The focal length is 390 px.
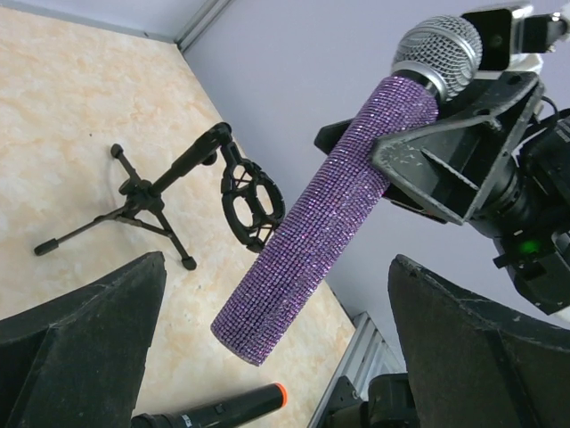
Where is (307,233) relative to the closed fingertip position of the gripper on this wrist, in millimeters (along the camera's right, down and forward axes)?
(17, -9, 58)

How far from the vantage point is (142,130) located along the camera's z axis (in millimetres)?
589

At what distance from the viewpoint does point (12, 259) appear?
353 millimetres

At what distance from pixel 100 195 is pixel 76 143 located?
0.253 ft

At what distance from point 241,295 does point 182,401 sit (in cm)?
28.0

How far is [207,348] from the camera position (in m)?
0.479

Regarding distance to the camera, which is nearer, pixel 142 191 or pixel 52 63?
pixel 142 191

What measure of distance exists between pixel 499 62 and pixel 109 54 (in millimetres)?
576

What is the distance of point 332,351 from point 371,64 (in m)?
0.535

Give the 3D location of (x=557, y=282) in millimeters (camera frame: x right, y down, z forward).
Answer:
(219, 55, 313)

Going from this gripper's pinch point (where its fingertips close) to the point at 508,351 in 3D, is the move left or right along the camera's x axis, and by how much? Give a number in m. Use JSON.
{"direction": "right", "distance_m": 0.047}

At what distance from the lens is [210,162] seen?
420mm

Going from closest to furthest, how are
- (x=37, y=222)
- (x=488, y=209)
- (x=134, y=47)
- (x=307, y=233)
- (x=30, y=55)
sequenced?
(x=307, y=233), (x=488, y=209), (x=37, y=222), (x=30, y=55), (x=134, y=47)

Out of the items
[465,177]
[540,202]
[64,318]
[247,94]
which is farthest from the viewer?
[247,94]

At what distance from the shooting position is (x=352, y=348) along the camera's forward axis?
741mm

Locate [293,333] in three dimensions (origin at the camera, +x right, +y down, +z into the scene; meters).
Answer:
(0.013, 0.194, 0.630)

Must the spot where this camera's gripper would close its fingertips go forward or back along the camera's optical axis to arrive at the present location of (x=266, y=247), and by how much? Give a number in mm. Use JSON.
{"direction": "forward", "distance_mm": 66}

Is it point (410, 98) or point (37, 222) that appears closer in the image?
point (410, 98)

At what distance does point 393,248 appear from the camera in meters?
0.801

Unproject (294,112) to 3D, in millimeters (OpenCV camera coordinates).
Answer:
(19, -214, 815)

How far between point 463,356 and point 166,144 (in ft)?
1.946

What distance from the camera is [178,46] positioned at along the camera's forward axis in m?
0.861

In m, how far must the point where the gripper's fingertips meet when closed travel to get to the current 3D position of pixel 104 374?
0.070

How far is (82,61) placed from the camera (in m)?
0.560

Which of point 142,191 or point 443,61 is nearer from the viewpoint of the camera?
point 443,61

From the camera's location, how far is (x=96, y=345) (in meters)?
0.093

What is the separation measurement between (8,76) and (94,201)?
0.598 ft
